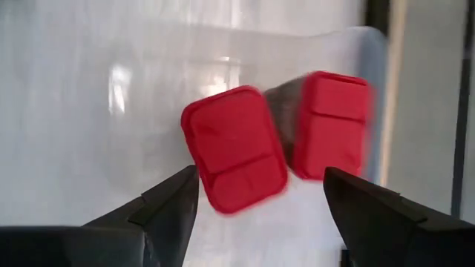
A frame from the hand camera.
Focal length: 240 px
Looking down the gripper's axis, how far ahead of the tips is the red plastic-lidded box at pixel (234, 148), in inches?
Approximately 1.0 in.
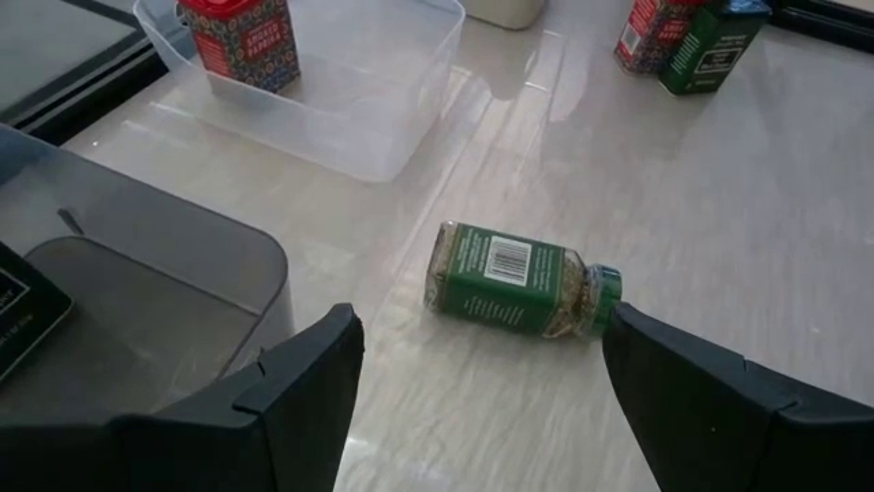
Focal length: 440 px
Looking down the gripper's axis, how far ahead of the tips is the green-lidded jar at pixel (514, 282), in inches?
Approximately 4.9 in.
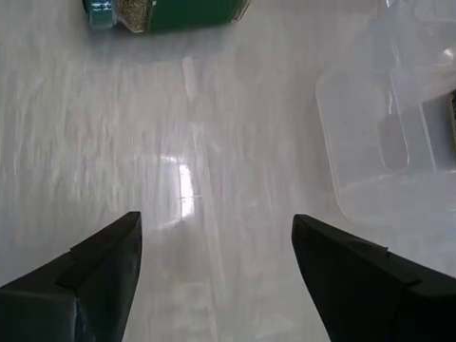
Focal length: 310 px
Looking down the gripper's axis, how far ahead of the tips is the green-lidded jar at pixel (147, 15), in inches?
Approximately 4.5 in.
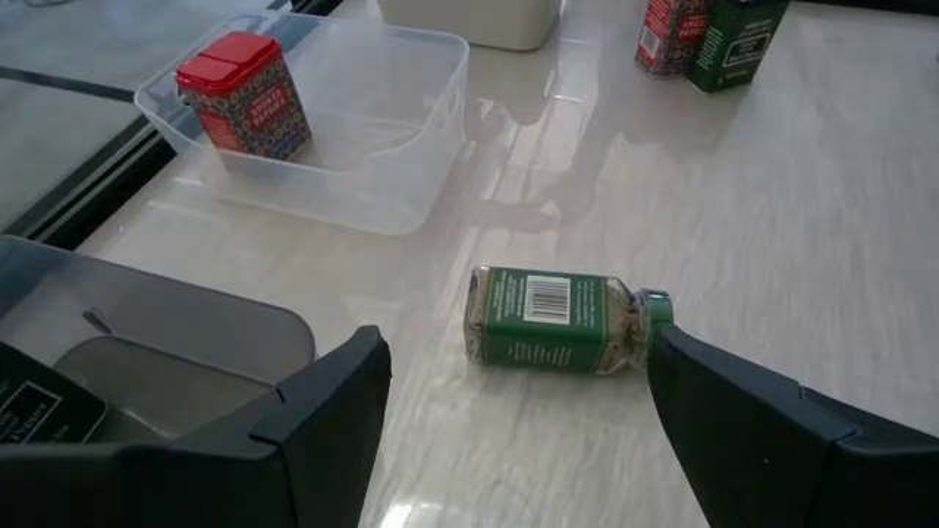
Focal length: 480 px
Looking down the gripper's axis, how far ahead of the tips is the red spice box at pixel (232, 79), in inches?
Approximately 9.3 in.
